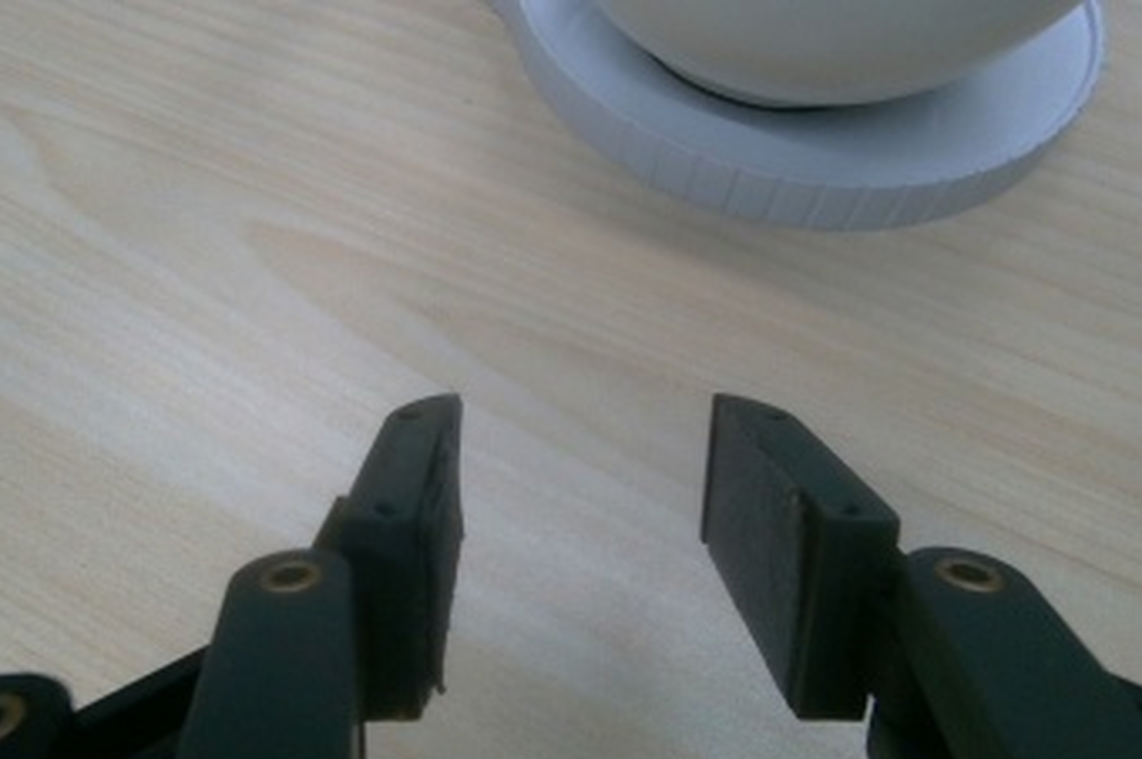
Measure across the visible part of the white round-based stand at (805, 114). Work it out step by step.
Physical span: about 13.1 cm
Opposite edges: (559, 114), (1073, 114)
Span in pixels = 1073 - 559 = 514 px
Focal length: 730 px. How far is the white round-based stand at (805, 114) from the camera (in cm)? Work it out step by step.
Distance from the camera = focal length * physical span / span in pixels = 730 * 13.1 / 514 = 18.6 cm
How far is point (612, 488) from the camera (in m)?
0.153
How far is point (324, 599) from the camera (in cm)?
6.5
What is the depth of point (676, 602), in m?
0.143
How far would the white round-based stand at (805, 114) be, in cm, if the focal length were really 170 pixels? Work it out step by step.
Distance from the camera = focal length * physical span / span in pixels = 170 * 13.1 / 514 = 4.3 cm
